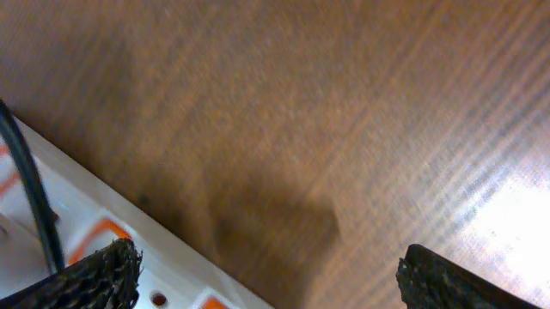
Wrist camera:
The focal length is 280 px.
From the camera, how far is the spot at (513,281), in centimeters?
12.2 centimeters

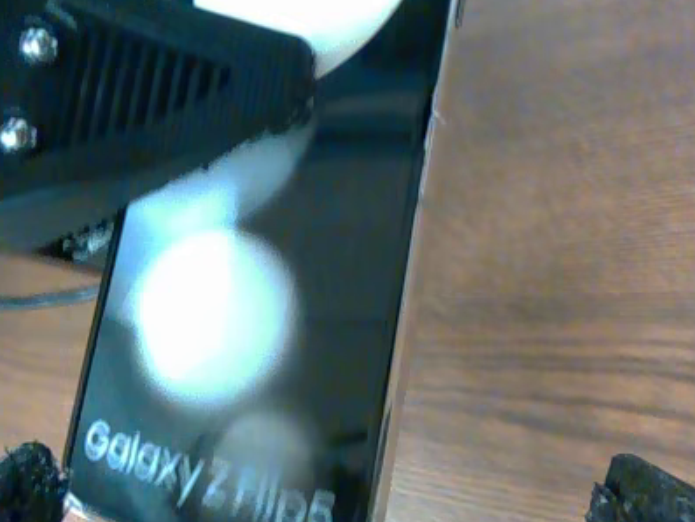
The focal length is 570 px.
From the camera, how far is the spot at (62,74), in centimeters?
11.5 centimeters

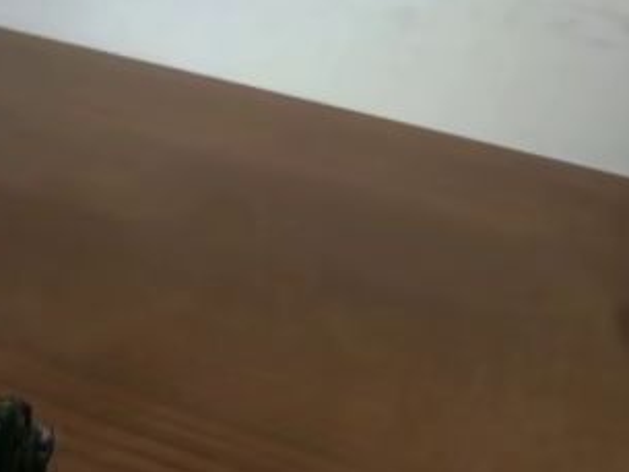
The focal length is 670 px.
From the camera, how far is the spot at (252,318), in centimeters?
36.6 centimeters

